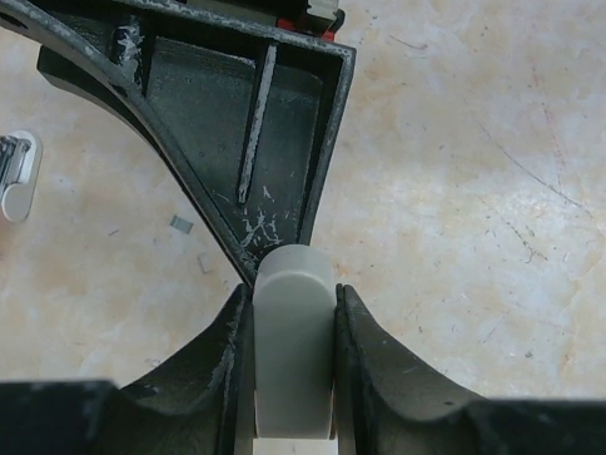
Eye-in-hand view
**Question:** Which is more close to camera, point (227, 384) or point (298, 337)?
**Answer:** point (227, 384)

**Question:** Which is more close to camera, point (309, 355) or point (416, 361)?
**Answer:** point (416, 361)

**Question:** Which is more close to camera, point (426, 275) or point (135, 444)?
**Answer:** point (135, 444)

**Question:** Tell me how far into the scene point (550, 420) sits, measured from the camera.
**Answer:** 1.3 in

**Question:** Any idea how far point (426, 275) is from point (298, 337)?
**Answer:** 7.7 in

**Question:** Please compute the straight-line distance between point (309, 355) and point (227, 384).
**Answer:** 2.0 in

